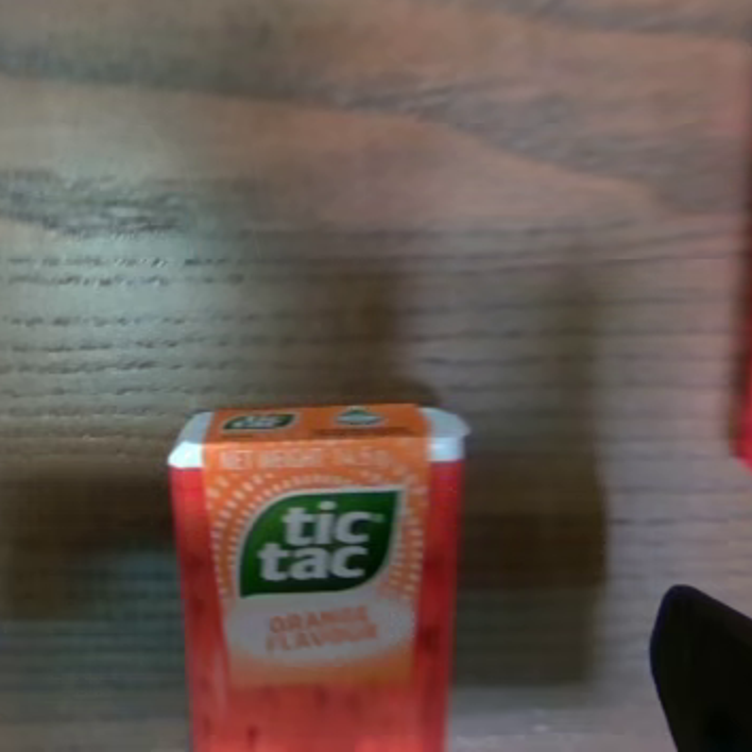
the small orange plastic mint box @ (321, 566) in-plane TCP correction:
right 0.2 cm, up 1.2 cm
